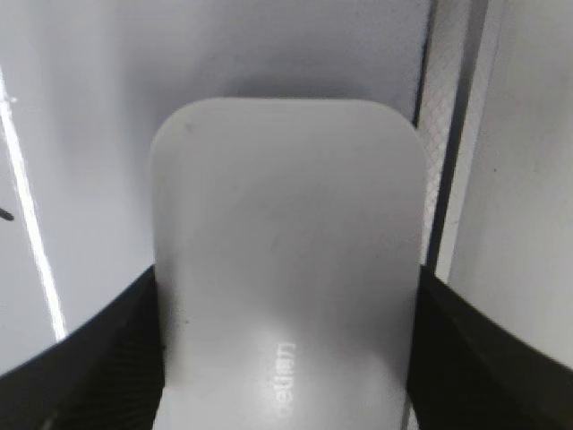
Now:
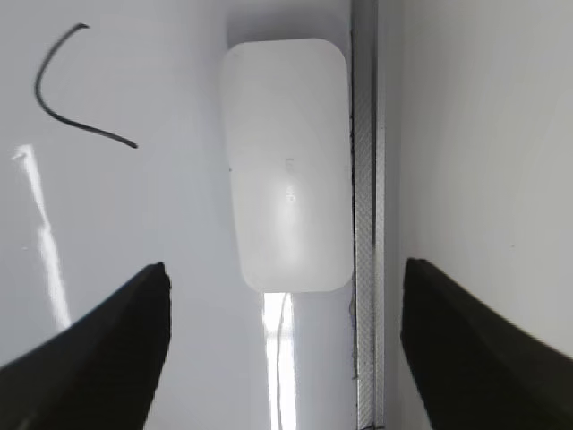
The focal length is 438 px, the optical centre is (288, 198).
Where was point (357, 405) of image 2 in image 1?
out of view
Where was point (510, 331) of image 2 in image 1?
on the gripper
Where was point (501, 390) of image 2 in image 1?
on the gripper
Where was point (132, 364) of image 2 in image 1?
on the gripper
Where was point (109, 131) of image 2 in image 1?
out of view
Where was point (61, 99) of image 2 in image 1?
out of view
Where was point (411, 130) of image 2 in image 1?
[483, 208]
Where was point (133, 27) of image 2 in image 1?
out of view
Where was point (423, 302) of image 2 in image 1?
on the gripper
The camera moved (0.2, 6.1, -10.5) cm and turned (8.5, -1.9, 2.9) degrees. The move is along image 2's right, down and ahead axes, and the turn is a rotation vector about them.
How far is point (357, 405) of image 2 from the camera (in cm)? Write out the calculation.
In image 1: out of view, so can't triangulate
Estimated depth ≈ 29.1 cm
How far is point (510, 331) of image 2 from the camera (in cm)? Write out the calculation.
In image 1: it moves with the camera, so can't triangulate
Estimated depth ≈ 8.4 cm
